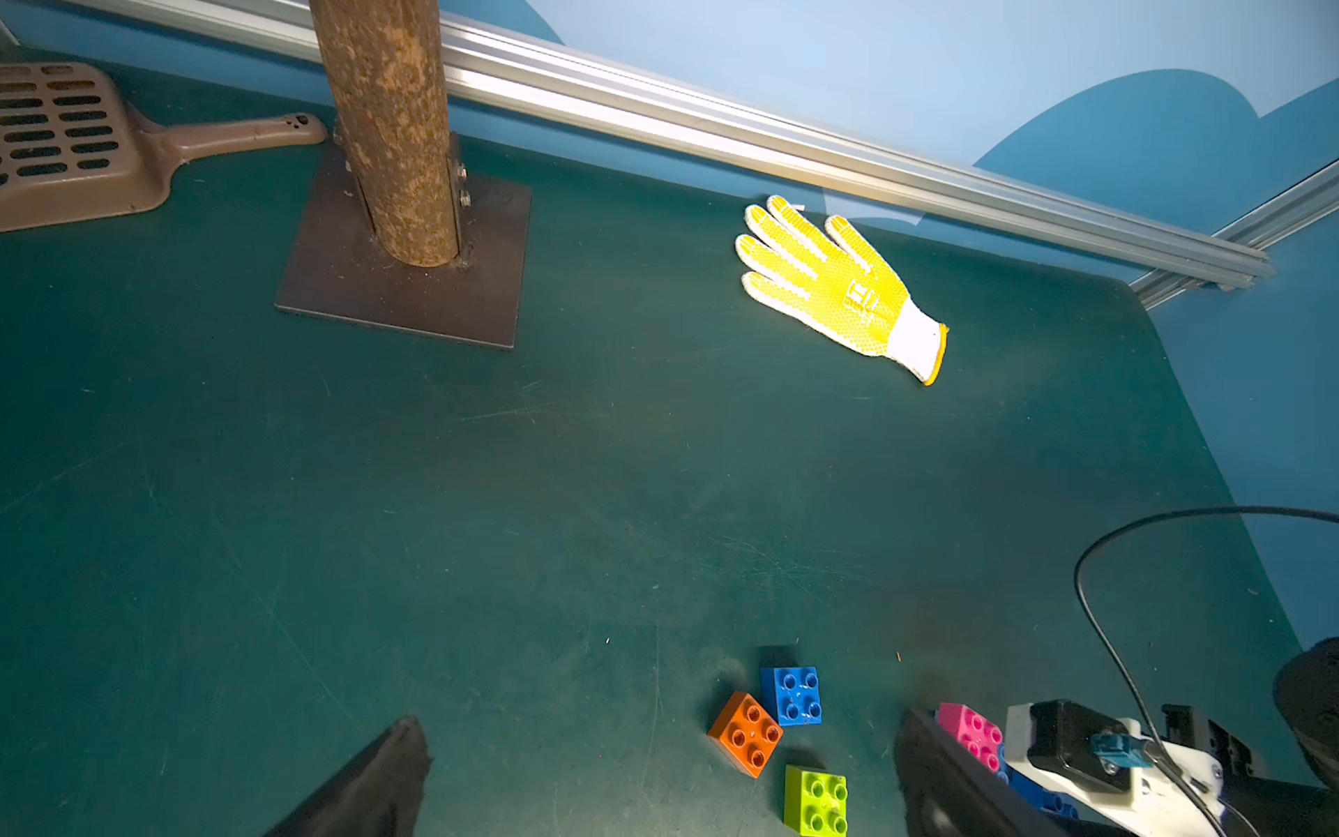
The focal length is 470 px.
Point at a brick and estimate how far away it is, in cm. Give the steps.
Pixel: (746, 734)
Opposite edges: (726, 753), (768, 714)
Size in the image = sqrt((768 - 726)**2 + (753 - 714)**2) = 57 px
Actual size ~ 3.3 cm
Depth = focal length * actual size / size in the image = 470 * 3.3 / 57 = 27.2 cm
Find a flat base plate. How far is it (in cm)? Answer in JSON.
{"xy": [405, 289], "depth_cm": 32.1}
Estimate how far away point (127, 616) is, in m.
0.228
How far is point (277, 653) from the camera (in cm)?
24.0
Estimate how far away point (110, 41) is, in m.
0.322
